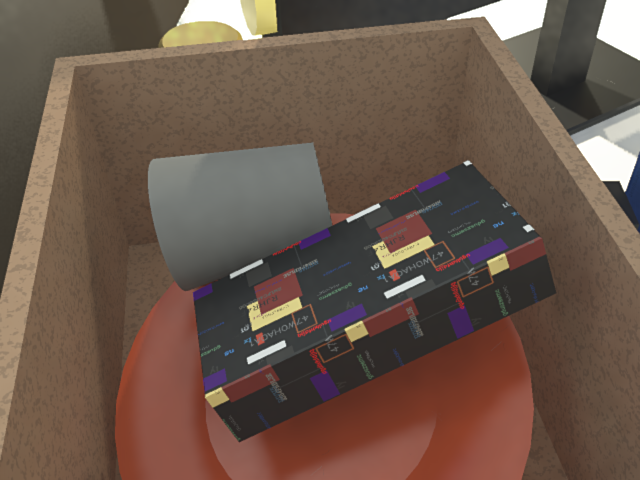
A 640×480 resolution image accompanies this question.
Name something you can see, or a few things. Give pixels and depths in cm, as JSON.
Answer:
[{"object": "box", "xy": [365, 298], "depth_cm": 33.5}]

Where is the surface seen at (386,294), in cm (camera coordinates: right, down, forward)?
(3.1, 2.6, 33.1)

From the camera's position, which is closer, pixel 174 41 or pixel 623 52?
pixel 174 41

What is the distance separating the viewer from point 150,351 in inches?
16.54

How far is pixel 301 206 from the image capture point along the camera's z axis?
15.04 inches

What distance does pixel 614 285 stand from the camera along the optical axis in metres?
0.339

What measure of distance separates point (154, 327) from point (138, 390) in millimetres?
40

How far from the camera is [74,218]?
0.413 meters

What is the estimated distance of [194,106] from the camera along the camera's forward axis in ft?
1.639

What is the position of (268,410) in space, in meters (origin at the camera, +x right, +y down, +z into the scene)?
(-0.025, 0.083, 0.340)

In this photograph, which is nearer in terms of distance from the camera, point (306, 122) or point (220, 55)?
point (220, 55)

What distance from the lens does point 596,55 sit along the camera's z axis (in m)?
0.768

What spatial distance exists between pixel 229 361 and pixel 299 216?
9.1cm

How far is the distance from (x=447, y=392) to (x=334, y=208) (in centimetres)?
23.3

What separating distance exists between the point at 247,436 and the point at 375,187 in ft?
0.931

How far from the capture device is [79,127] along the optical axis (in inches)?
17.95

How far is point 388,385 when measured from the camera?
400 millimetres

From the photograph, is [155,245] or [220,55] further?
[155,245]
